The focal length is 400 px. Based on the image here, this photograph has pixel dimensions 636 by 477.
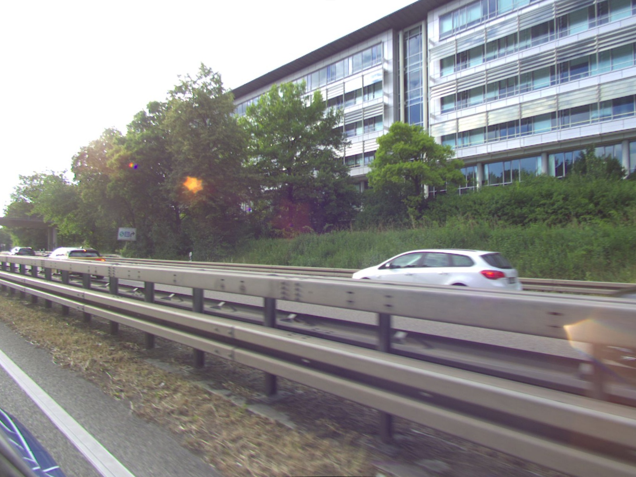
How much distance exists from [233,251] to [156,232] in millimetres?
8409

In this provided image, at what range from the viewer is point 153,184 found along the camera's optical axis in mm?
32445

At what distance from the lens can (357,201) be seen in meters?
33.6

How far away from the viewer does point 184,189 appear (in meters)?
27.6

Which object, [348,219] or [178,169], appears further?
[348,219]

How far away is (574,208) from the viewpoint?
60.1 feet

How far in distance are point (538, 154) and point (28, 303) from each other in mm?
33457

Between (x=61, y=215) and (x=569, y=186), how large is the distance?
47468mm

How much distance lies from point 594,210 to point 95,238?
51.3 m

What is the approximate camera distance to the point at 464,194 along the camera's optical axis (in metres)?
26.1

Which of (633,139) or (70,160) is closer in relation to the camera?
(633,139)

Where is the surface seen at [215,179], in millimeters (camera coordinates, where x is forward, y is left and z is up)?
(28269, 7210, 4009)

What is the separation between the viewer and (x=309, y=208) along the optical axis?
1327 inches

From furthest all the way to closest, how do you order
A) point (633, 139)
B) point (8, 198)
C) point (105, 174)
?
point (8, 198) → point (105, 174) → point (633, 139)

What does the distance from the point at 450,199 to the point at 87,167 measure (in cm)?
3187

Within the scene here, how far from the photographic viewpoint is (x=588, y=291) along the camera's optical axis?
2.08 m

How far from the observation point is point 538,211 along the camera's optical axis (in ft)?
63.1

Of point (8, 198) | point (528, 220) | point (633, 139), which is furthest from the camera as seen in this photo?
point (8, 198)

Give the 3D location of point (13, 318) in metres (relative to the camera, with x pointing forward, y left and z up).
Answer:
(8.10, 6.03, -1.54)

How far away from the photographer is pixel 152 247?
37.5 m

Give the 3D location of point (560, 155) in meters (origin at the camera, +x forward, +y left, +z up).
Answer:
(30.85, -19.30, 6.41)

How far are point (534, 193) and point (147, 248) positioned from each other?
1266 inches

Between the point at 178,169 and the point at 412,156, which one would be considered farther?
the point at 178,169
